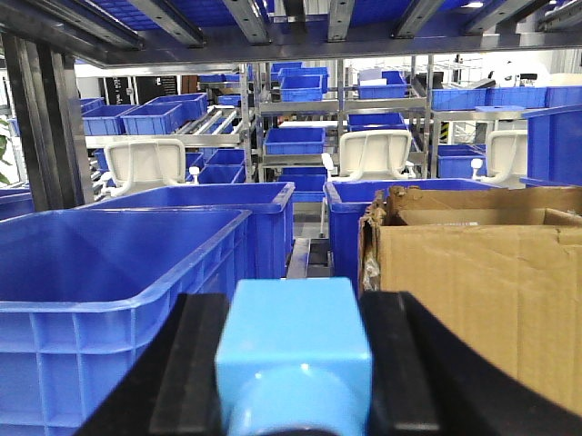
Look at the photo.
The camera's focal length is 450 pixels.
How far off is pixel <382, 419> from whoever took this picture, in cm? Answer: 7.8 centimetres.
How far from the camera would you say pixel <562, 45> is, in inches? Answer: 35.5 inches.
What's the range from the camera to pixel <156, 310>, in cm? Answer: 30.0 centimetres.
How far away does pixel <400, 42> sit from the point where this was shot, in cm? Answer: 90.5 centimetres.
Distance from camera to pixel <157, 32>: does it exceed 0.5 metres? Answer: Yes.
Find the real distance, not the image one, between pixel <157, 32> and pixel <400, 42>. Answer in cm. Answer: 49.2 centimetres.
